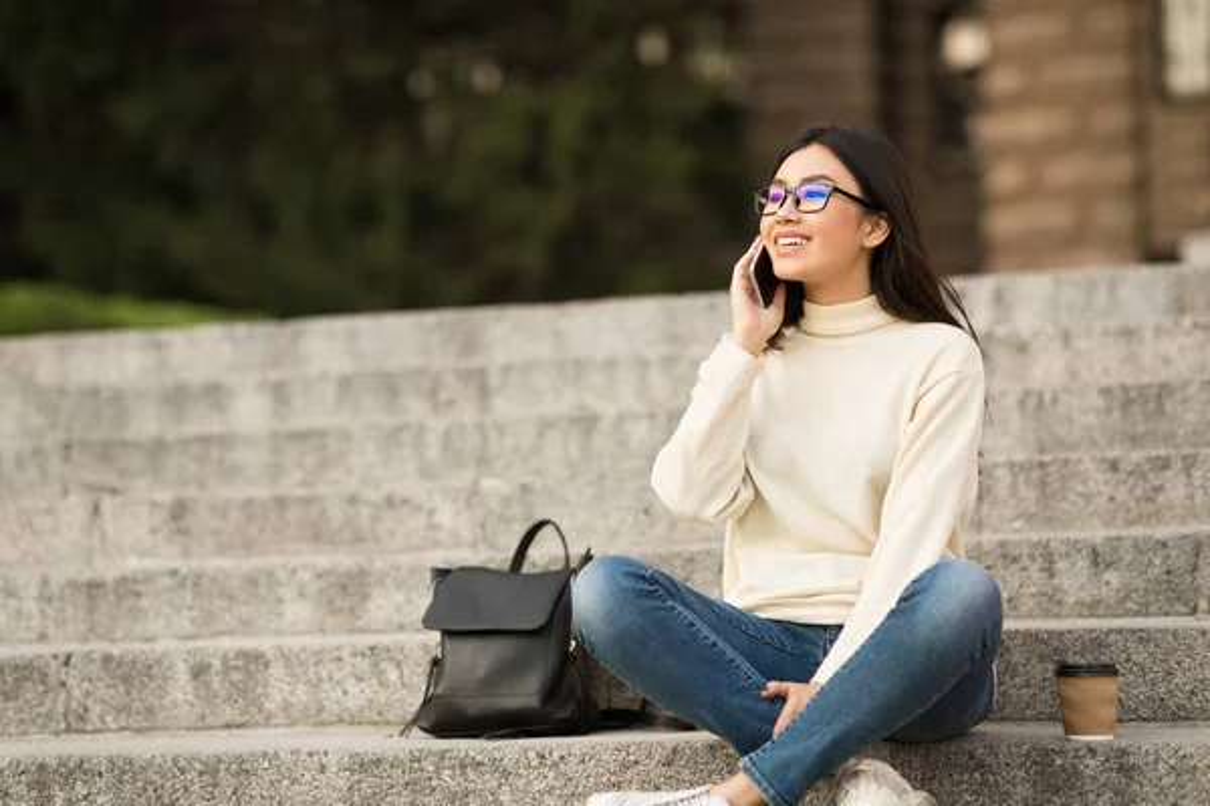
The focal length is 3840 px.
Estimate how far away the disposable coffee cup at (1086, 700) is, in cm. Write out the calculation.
Opposite edges: (1086, 662), (1086, 740)
Physical size ≈ 16.0 cm
Size in the image = 740 - 662 = 78 px
Depth = focal length · physical size / size in the image = 3840 · 16.0 / 78 = 787.7 cm
